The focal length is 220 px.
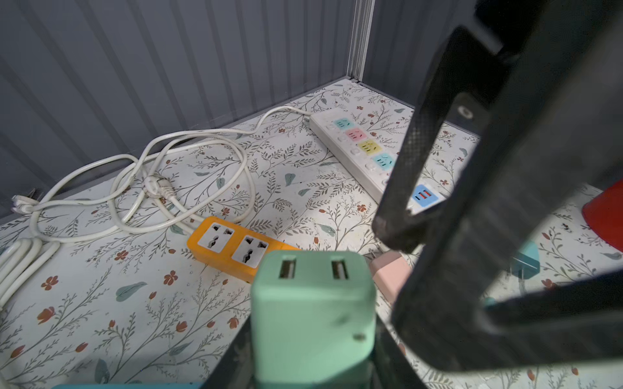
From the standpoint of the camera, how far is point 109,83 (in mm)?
351

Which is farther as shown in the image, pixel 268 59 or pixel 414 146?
pixel 268 59

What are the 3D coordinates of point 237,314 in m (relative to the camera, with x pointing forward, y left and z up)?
(0.249, 0.085, -0.128)

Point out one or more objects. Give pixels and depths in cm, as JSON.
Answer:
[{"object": "green plug", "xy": [313, 303], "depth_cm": 6.6}, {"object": "orange strip", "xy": [232, 245], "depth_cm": 27.0}, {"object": "white strip", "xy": [357, 145], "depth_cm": 40.6}]

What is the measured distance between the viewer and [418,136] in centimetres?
8.5

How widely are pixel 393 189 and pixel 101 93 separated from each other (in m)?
0.479

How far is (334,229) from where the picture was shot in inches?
12.74

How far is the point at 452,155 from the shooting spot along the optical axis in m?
0.441

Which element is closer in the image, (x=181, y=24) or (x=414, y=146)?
(x=414, y=146)

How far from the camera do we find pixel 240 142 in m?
0.452

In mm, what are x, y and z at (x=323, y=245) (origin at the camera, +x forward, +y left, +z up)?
(306, -16, -67)

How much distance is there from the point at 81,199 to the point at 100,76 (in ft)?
0.603

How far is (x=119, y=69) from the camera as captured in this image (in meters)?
0.350

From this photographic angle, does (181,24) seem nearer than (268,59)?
Yes

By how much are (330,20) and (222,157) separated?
44.8cm

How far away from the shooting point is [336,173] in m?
0.400

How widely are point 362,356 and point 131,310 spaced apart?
0.971ft

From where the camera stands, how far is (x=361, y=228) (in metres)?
0.326
